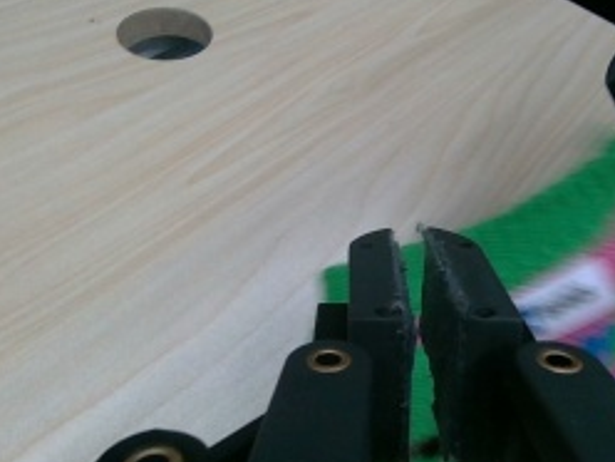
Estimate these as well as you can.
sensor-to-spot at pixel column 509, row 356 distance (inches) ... 2.8
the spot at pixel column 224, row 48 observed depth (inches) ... 12.0
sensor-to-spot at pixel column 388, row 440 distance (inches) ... 3.0
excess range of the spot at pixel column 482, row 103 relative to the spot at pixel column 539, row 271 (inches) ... 2.8
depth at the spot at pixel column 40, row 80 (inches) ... 10.9
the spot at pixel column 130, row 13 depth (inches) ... 12.5
